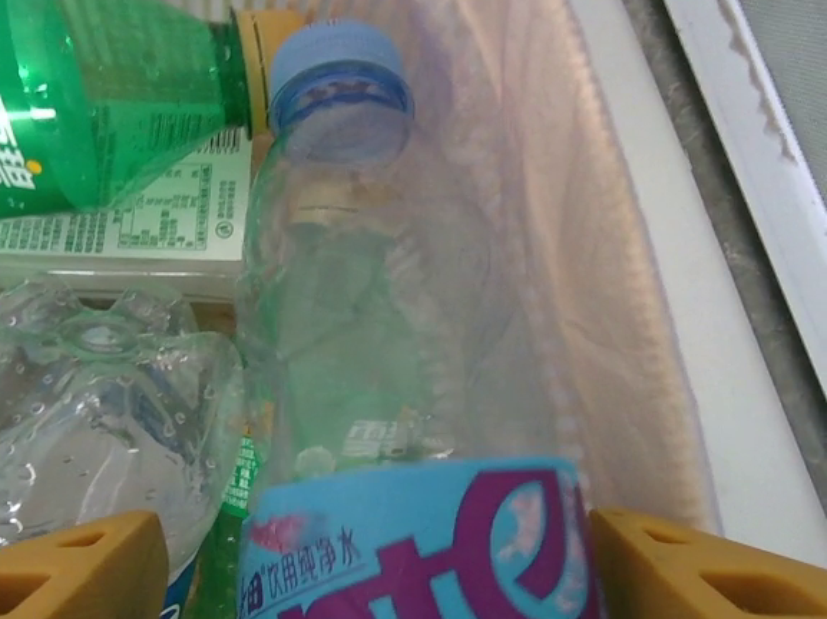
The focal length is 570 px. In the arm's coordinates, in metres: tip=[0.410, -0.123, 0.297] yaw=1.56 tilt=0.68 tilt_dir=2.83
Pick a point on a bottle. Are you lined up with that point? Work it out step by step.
Bottle: at (70, 89)
Where the gripper would land, going straight down: (373, 538)
Error right in the picture ~ -0.060 m
Error up in the picture ~ 0.088 m
Picture right, in the arm's axes = (cos(yaw), sin(yaw)) = (cos(1.56), sin(1.56)) = (0.011, 1.000)
Picture up, in the arm's axes = (-sin(yaw), cos(yaw)) = (-1.000, 0.011)
Move = error right * picture right + error up * picture up = -0.060 * (0.011, 1.000) + 0.088 * (-1.000, 0.011) = (-0.089, -0.059) m
New position = tip + move = (0.410, -0.123) + (-0.089, -0.059) = (0.321, -0.182) m
Length of the move = sqrt((-0.089)**2 + (-0.059)**2) = 0.107 m
Lined up (within 0.02 m)? 0.107 >= 0.02, so no
